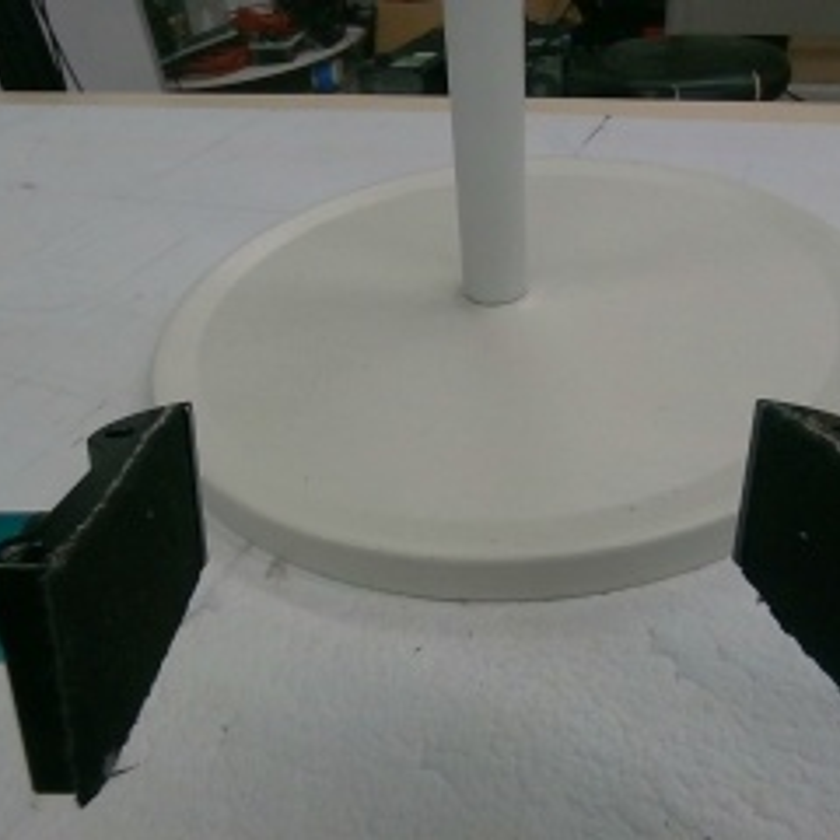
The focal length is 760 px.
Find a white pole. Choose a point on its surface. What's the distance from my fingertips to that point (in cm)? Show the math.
Where the fingertips would meet: at (451, 463), depth ~ 11.2 cm
White pole: at (481, 229), depth ~ 20.8 cm
Ahead = object depth - fingertip depth = 20.8 - 11.2 = 9.6 cm
Right of the fingertips ~ 1.6 cm
Down from the fingertips ~ -5.8 cm
Distance = sqrt(ahead**2 + right**2 + down**2) = sqrt(9.6**2 + 1.6**2 + (-5.8)**2) = 11.3 cm
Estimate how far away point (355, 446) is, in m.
0.178
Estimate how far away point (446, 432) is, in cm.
17.8
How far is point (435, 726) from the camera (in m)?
0.133
